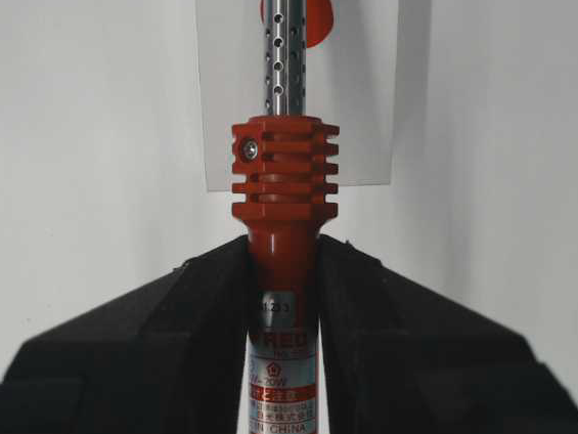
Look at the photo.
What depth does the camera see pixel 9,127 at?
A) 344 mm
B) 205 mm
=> B)
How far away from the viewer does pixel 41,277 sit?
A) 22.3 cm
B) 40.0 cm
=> A)
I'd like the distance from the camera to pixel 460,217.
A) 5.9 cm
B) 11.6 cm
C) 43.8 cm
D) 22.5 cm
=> D)
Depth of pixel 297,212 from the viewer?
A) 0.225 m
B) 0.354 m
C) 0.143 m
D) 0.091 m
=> C)
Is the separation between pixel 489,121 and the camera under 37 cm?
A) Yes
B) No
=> A)
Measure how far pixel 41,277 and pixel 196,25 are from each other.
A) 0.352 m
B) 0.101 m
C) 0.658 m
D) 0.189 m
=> B)
